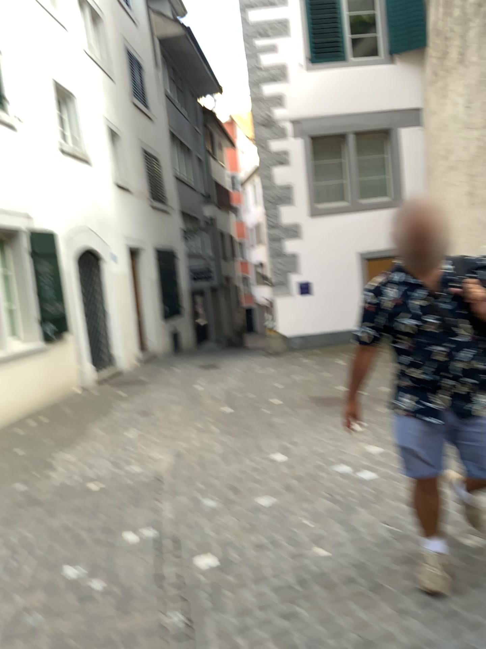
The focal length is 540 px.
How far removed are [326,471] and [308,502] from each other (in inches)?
19.4

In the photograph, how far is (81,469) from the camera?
15.8 ft

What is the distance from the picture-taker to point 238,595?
8.22 ft

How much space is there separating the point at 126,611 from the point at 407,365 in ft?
5.62

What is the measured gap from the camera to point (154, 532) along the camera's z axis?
11.0ft

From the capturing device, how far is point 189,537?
126 inches

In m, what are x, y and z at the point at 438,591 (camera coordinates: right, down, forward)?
(0.82, 1.15, 2.26)

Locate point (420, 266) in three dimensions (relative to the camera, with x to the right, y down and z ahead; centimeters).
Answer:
(76, -22, 230)

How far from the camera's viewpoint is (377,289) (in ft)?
7.77

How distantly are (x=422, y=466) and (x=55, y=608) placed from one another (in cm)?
185

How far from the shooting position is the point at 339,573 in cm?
254

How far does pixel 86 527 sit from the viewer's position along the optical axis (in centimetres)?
354

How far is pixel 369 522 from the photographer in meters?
2.99

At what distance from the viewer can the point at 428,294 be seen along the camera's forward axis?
2264 millimetres

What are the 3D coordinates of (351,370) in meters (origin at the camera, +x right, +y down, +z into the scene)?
(0.51, 0.25, 2.51)

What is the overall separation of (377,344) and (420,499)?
116 cm
